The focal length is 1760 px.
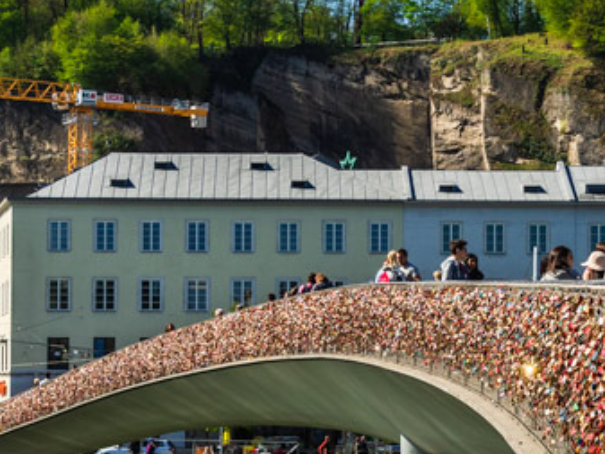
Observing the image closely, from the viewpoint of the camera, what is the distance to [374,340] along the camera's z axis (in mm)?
22570

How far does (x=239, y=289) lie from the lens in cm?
6625

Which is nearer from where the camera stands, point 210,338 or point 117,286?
point 210,338

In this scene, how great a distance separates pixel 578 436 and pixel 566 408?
2.77ft

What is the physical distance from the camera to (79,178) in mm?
67800

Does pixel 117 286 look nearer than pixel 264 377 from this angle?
No

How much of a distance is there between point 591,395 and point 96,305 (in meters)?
58.4

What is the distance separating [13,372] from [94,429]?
26.4 metres

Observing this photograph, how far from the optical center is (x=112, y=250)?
218 feet

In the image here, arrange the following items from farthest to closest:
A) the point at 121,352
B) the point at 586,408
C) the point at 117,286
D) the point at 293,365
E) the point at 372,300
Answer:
the point at 117,286, the point at 121,352, the point at 293,365, the point at 372,300, the point at 586,408

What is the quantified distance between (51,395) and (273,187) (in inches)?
1194

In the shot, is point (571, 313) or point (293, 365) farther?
point (293, 365)

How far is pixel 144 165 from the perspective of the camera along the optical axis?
226 feet

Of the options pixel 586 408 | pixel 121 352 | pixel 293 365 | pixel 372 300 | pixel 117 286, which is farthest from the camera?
pixel 117 286

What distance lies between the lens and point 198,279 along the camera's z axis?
6623cm

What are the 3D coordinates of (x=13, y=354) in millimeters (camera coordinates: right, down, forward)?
(-10900, 4806, 66297)

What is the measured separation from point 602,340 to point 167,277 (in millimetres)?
58151

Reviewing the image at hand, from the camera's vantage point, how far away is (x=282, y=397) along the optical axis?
31.0 metres

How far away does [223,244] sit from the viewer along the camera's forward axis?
66284 mm

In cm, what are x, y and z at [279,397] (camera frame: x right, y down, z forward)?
(-42, 303, 3117)

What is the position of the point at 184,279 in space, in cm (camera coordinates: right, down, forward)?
(-445, 196, 6611)

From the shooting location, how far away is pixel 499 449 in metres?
19.3

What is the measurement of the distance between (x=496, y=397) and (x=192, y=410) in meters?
21.4
